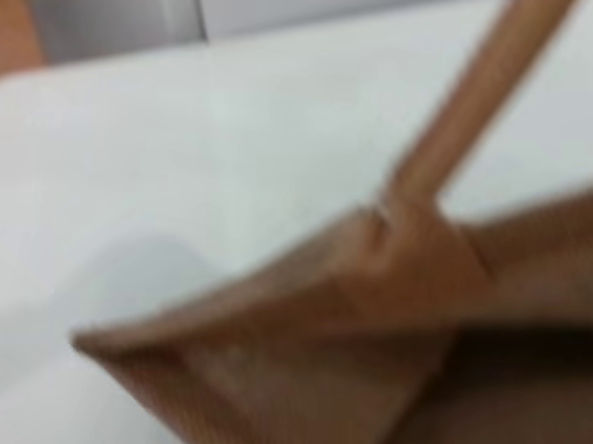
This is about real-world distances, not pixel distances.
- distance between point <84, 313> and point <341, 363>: 7 inches.
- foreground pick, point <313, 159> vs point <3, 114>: Point <313, 159>.
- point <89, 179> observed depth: 24 inches.
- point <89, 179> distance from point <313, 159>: 6 inches.
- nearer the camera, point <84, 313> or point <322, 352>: Point <322, 352>.
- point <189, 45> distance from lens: 33 inches.
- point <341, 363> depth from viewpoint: 14 inches.
